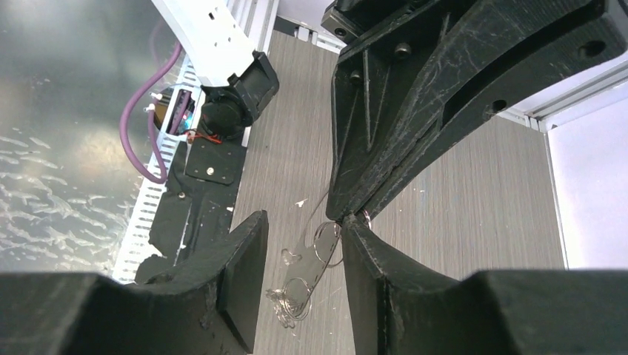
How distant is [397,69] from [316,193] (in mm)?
390

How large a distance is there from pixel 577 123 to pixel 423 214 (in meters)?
0.507

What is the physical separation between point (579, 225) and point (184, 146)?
0.822 metres

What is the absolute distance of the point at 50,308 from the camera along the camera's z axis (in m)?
0.032

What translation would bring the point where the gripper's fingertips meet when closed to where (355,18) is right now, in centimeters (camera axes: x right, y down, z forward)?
(2.4, -9.5, 0.0)

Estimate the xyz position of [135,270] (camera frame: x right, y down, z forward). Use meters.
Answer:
(-0.221, 0.113, 0.402)

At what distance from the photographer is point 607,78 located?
2.299 feet

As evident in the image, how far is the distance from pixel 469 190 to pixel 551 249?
235 mm

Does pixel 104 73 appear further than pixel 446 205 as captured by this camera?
No

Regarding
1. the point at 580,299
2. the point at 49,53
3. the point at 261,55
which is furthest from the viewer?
the point at 49,53

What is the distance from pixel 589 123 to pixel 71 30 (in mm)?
1037

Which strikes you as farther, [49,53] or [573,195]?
[573,195]

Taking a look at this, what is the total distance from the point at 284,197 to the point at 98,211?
0.250 m

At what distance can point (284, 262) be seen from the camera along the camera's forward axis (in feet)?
1.549

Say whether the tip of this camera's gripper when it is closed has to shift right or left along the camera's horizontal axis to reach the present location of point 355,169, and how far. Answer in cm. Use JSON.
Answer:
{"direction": "right", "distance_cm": 2.3}

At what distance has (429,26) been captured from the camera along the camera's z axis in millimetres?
123

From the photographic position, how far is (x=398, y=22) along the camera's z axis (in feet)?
0.422

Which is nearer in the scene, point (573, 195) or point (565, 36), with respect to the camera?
point (565, 36)

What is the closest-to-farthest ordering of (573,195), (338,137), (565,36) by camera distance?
(565,36), (338,137), (573,195)

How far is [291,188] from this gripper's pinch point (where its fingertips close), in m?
0.365

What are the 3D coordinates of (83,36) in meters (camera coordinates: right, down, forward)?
(-0.335, -0.214, 0.467)

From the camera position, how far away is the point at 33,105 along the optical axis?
417mm

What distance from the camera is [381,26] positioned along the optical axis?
0.138m

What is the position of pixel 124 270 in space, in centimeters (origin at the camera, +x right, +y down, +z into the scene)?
(-23.2, 11.1, 39.8)

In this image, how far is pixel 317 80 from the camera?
1.953ft

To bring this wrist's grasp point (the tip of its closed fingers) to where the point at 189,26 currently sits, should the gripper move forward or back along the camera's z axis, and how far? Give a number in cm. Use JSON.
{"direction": "forward", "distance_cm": 17.2}

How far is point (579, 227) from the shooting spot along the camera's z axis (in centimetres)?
69.6
